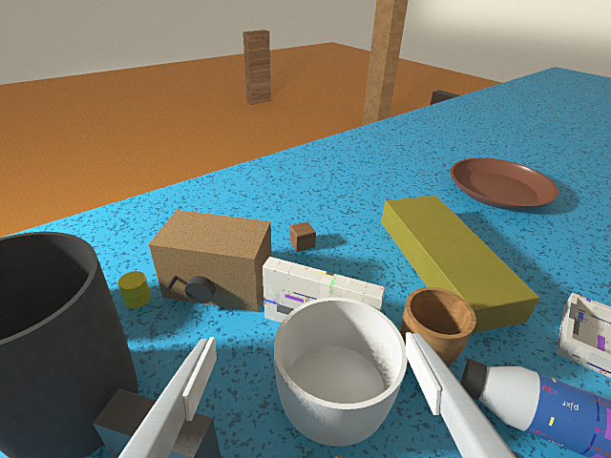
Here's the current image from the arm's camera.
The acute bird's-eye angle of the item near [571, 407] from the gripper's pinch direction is 26 deg.
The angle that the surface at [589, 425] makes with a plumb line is 49 deg.
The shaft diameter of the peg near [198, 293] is 29 millimetres.
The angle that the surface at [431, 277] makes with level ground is 90 deg.
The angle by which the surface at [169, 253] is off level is 90 deg.
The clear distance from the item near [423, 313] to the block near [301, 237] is 162 millimetres.
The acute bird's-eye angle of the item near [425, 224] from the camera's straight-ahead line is 15 deg.
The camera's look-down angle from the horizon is 36 deg.
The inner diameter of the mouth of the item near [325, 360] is 95 millimetres.
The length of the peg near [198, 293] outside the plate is 10 millimetres.
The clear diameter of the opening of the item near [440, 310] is 50 millimetres.
